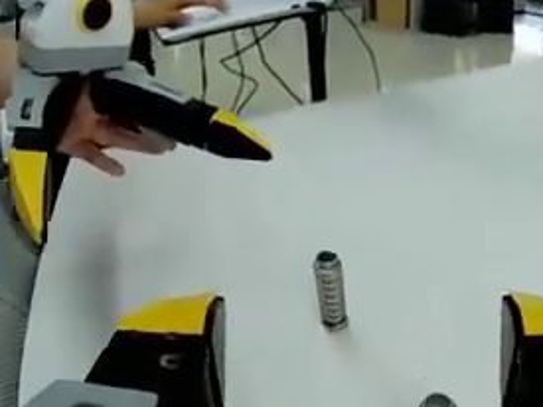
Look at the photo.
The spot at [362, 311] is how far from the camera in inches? 10.3 inches
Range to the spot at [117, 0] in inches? 9.4 inches
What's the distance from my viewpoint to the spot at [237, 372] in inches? 9.2 inches
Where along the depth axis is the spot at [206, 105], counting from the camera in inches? 11.1 inches
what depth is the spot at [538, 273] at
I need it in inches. 9.9 inches
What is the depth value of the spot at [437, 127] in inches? 19.3 inches
